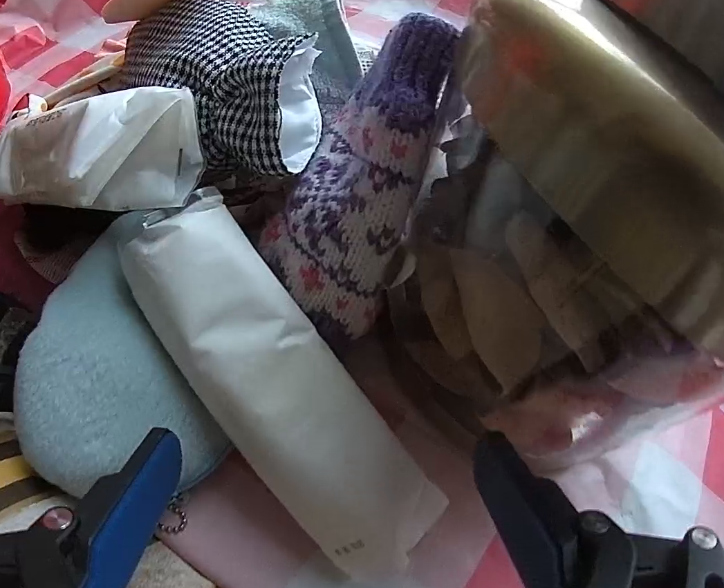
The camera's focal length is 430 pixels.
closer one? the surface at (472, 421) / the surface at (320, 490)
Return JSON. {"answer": "surface at (320, 490)"}
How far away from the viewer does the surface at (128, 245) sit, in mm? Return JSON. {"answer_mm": 120}
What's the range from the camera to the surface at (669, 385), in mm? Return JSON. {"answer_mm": 91}
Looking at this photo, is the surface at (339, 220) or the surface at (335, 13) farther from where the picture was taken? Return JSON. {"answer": "surface at (335, 13)"}
